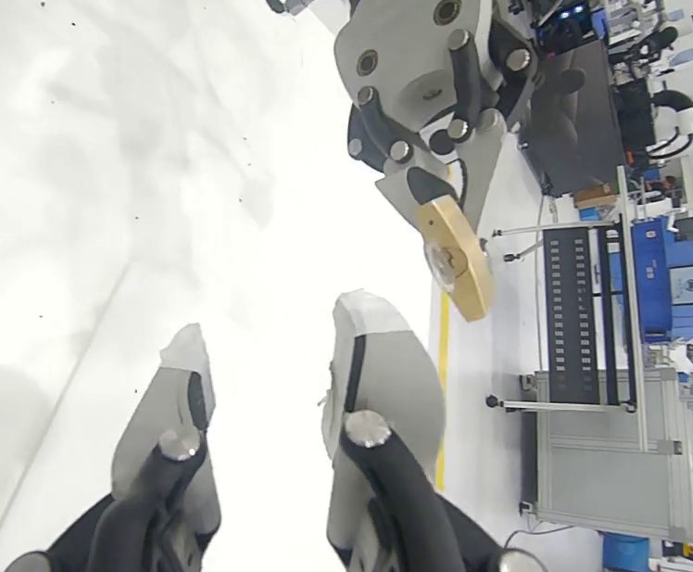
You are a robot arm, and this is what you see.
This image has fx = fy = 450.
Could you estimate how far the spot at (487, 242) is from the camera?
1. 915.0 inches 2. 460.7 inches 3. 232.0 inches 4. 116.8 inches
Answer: 4
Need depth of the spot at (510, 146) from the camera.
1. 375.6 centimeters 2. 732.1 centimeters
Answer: 1
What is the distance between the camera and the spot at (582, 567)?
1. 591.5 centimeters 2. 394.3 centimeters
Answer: 2
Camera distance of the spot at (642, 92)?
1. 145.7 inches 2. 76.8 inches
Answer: 1
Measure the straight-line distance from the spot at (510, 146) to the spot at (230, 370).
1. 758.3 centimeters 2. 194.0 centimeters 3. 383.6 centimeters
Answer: 3
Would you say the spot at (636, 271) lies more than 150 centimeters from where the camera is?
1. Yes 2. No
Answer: 1
